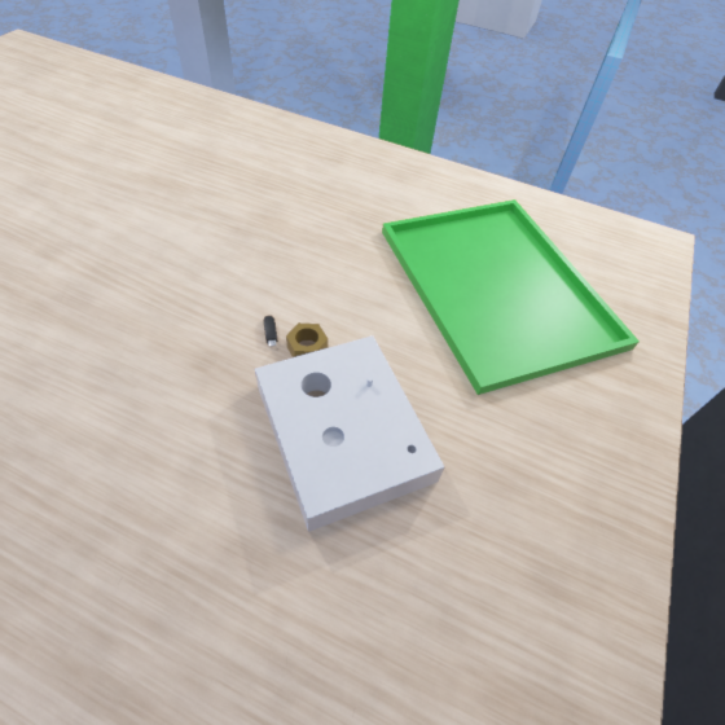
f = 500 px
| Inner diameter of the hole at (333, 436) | 0.020 m |
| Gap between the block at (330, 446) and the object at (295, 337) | 0.008 m |
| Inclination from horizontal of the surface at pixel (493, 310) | 0 deg |
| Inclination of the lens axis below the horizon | 53 deg |
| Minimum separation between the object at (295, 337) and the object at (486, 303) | 0.130 m |
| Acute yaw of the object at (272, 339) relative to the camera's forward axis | 17 deg |
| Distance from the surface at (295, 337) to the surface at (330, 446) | 0.137 m |
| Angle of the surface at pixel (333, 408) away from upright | 90 deg |
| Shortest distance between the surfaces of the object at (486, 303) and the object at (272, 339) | 0.175 m |
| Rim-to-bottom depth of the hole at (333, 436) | 0.008 m |
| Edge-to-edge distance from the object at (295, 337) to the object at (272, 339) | 0.011 m |
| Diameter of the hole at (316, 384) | 0.029 m |
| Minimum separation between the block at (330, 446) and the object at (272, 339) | 0.042 m |
